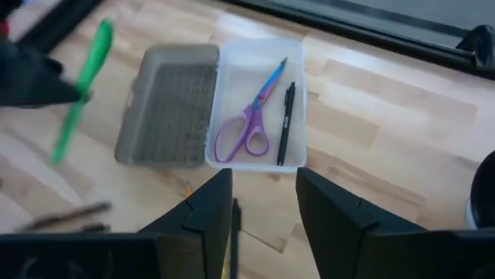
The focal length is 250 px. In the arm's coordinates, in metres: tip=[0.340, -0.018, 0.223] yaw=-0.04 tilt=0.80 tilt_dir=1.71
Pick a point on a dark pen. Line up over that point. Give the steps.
Dark pen: at (285, 122)
Where the gripper would land: (288, 230)
Gap right in the picture ≈ 0.005 m
Gap up in the picture ≈ 0.148 m
Picture right, in the arm's axes = (cos(yaw), sin(yaw)) = (cos(-0.04), sin(-0.04)) = (0.999, -0.040)
Picture up, in the arm's axes = (-sin(yaw), cos(yaw)) = (0.040, 0.999)
Move = gap right · picture right + gap up · picture up = 0.005 · (0.999, -0.040) + 0.148 · (0.040, 0.999) = (0.011, 0.148) m
Goal = tip + move = (0.340, -0.018) + (0.011, 0.148) = (0.351, 0.130) m
Distance to move = √(0.011² + 0.148²) = 0.148 m
Lined up before moving (within 0.02 m)? 0.148 ≥ 0.02, so no
